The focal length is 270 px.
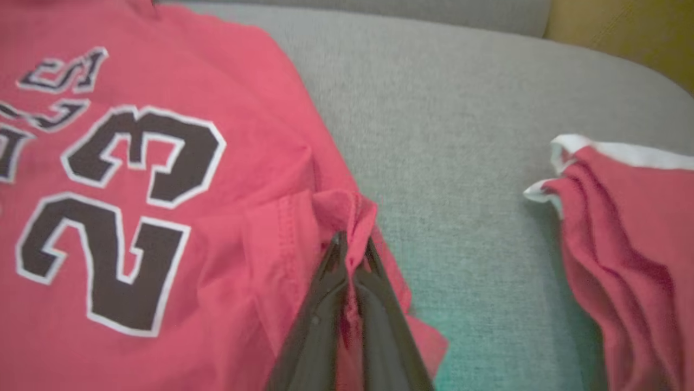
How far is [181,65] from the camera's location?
18.0 cm

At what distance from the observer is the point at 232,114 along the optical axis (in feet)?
0.56

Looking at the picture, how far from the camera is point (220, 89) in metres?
0.18
